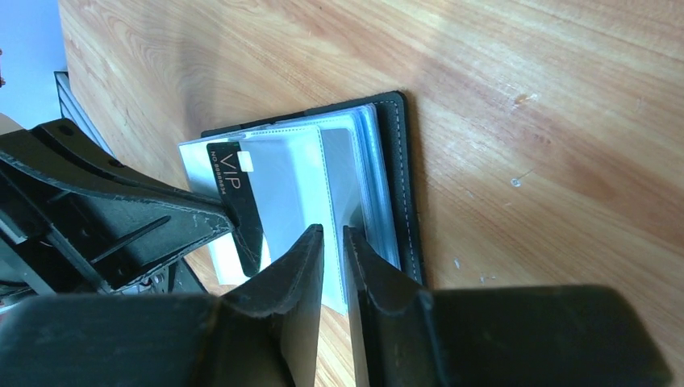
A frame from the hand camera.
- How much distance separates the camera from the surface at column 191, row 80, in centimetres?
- 24.5 centimetres
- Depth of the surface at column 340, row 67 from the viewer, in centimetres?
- 15.1 centimetres
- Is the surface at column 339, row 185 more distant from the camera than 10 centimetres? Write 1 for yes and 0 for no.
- 1
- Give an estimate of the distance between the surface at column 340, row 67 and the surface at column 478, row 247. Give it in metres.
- 0.093 metres
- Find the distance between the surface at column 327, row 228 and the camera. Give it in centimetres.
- 15.9 centimetres
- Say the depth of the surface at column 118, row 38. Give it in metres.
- 0.321 metres
